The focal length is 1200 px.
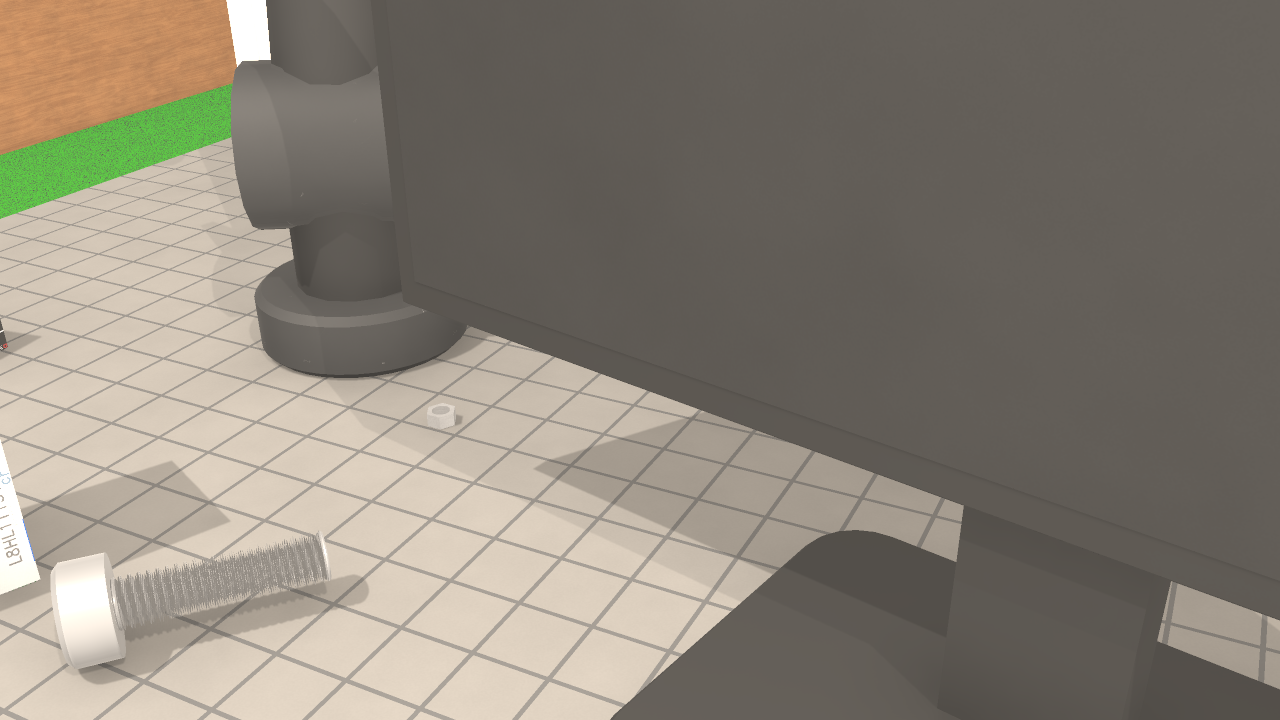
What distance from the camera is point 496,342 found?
26.04 inches

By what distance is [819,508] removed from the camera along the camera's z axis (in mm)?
511

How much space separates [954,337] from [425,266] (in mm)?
217

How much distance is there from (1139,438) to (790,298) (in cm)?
10.4

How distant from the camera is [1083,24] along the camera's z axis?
0.273 metres

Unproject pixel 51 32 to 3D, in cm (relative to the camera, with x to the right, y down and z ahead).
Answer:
(-189.9, -105.7, 386.0)

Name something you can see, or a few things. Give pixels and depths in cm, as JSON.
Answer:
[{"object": "bolt", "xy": [119, 604], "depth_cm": 42.2}]

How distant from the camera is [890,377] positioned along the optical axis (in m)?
0.342

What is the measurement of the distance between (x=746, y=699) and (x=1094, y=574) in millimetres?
121

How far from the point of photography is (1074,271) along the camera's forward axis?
0.971 feet

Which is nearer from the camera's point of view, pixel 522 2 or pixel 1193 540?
pixel 1193 540

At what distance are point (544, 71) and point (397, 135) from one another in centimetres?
8.3

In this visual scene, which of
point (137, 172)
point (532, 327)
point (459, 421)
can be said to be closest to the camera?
point (532, 327)

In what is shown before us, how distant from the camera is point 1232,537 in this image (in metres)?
0.295

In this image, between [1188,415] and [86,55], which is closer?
[1188,415]

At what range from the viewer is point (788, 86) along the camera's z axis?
32.8 centimetres

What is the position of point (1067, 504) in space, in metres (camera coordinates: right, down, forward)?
(0.115, 0.039, 0.321)

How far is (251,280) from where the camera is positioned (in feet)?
2.443
